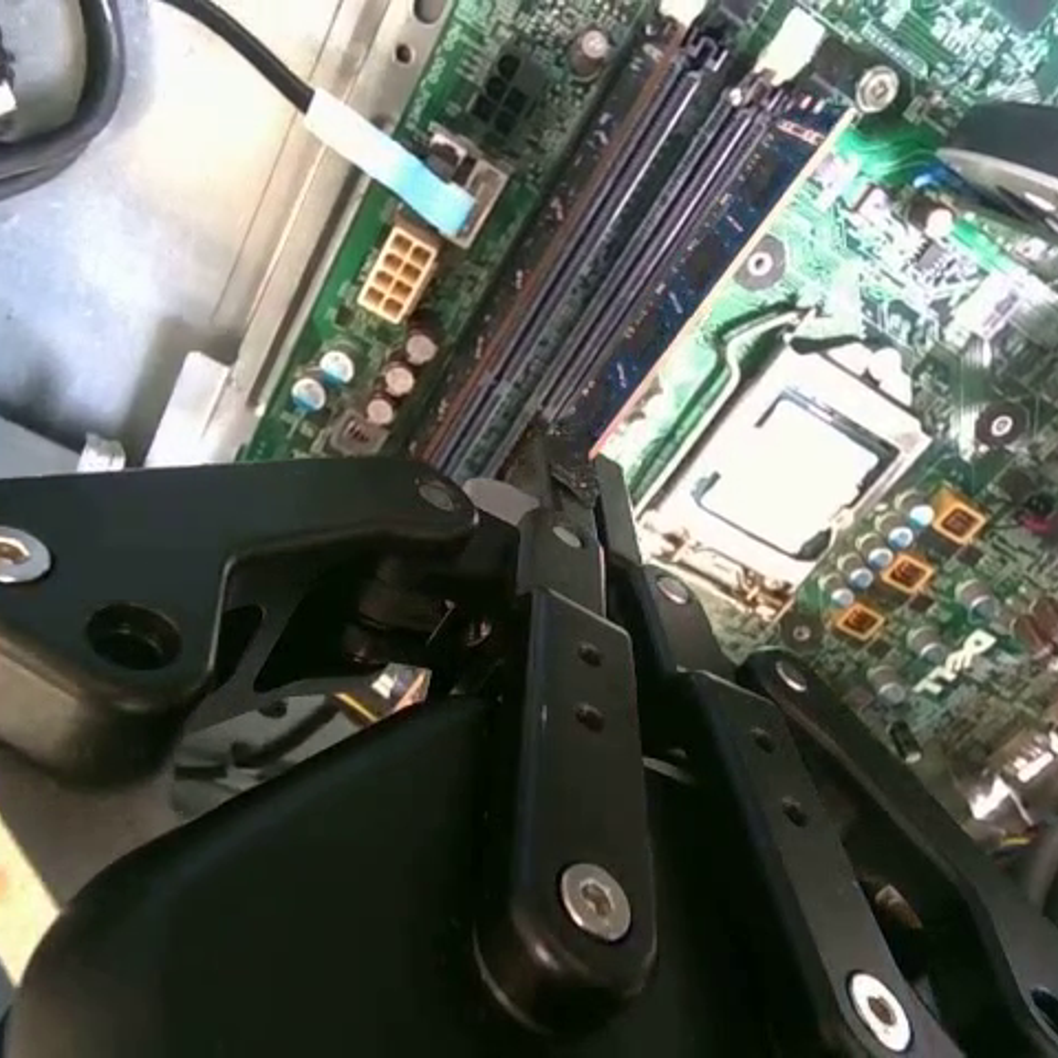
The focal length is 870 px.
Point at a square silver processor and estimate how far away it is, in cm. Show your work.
Location: (807, 452)
Opposite edges: (717, 554), (868, 384)
Apparent size = sqrt((868 - 717)**2 + (554 - 384)**2) = 227 px
True size ~ 5.5 cm
Distance = focal length * true size / apparent size = 870 * 5.5 / 227 = 21.1 cm
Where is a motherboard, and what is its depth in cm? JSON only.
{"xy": [904, 369], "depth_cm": 20.4}
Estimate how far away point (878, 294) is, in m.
0.195
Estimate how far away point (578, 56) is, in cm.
16.6
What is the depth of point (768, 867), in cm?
7.4
